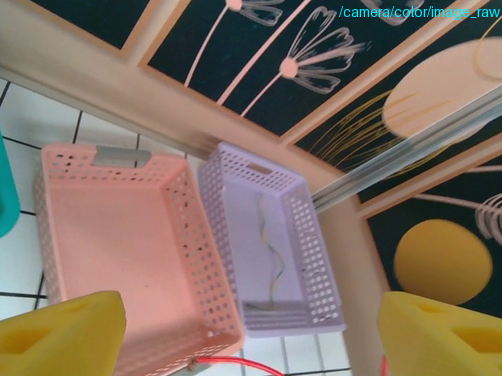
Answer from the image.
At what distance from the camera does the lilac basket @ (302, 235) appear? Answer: 71.8 cm
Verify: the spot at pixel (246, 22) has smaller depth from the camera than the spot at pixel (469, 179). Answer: yes
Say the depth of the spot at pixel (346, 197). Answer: 87.1 cm
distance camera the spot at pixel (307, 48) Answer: 52.5 cm
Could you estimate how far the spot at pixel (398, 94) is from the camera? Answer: 63.1 cm
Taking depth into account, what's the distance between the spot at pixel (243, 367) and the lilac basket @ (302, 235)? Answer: 30.3 cm
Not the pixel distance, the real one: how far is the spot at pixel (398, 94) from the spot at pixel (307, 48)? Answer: 22.6 cm
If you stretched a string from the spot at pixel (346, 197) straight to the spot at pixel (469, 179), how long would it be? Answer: 28.6 cm
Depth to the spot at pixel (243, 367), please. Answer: 50.3 cm
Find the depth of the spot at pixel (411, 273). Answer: 69.9 cm
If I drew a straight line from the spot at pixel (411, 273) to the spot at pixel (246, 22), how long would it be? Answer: 59.8 cm
